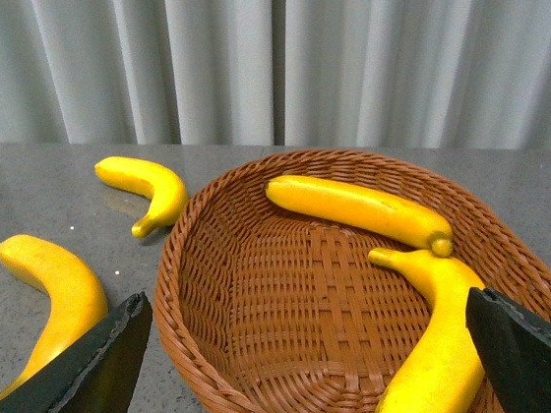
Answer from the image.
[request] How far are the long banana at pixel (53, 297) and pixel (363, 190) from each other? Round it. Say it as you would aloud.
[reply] Twenty-eight centimetres.
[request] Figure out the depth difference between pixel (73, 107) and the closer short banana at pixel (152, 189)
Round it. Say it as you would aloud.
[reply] Eighteen centimetres.
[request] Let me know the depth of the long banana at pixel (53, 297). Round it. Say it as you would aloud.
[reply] Twenty-eight centimetres.
